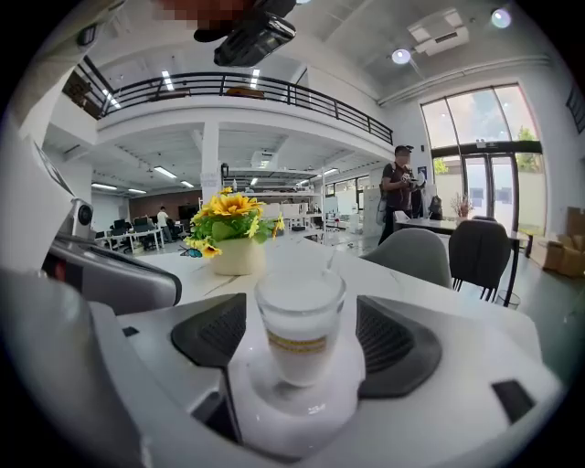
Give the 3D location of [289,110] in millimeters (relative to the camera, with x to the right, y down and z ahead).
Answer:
(-126, -2261, 2090)

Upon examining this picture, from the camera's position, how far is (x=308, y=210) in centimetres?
321.2

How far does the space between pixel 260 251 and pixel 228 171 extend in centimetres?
231.5

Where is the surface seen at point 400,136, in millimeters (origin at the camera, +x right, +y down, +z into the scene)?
(3635, -3284, 3540)

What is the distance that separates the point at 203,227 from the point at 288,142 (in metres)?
3.38

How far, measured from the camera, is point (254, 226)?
0.24 m

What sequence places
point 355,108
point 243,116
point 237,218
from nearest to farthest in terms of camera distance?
point 237,218
point 243,116
point 355,108

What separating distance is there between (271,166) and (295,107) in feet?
4.29

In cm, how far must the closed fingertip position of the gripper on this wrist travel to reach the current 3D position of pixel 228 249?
18.8

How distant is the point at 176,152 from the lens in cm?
278.3

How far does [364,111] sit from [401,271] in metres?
5.23

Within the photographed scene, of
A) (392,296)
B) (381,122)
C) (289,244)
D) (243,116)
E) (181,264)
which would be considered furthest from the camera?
(381,122)

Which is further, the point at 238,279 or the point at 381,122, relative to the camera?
the point at 381,122

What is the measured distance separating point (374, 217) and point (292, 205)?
12.098 feet

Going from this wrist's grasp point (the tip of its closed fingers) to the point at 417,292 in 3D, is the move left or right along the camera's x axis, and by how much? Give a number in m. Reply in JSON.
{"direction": "right", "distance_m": 0.196}

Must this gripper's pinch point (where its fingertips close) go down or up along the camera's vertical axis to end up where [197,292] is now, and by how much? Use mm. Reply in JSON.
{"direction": "down", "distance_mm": 56}

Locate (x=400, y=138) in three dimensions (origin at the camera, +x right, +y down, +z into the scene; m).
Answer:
(3.635, -3.221, 3.564)

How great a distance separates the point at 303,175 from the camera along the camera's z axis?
2764 millimetres

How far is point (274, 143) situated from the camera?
3.32m

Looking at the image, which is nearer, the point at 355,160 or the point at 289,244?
the point at 289,244

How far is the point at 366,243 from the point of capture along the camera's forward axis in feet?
11.85

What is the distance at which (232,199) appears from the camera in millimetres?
267

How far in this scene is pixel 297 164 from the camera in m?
5.10

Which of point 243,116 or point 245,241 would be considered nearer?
point 245,241

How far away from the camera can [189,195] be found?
615.2cm

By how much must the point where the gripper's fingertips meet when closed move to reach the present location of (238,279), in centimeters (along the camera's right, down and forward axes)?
(-11.0, 4.5, 15.3)

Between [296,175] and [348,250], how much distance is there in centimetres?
190.8
